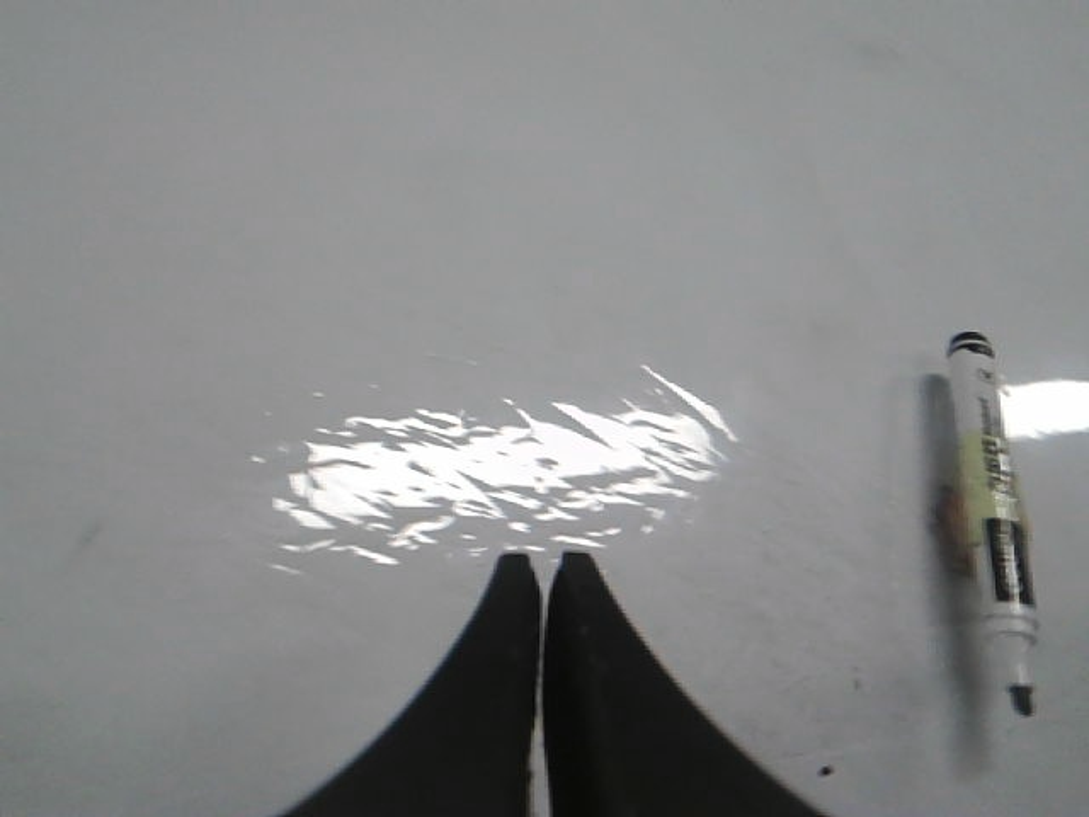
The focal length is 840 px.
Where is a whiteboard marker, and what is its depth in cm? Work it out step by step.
Pixel: (989, 484)
Opposite edges: (970, 333), (1022, 714)
Apparent size = √((1022 − 970)² + (714 − 333)²) = 385 px
True size ≈ 12.9 cm
Depth = focal length × true size ÷ apparent size = 840 × 12.9 ÷ 385 = 28.1 cm
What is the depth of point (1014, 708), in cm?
25.0
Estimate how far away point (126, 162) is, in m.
0.28
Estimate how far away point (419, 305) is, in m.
0.28
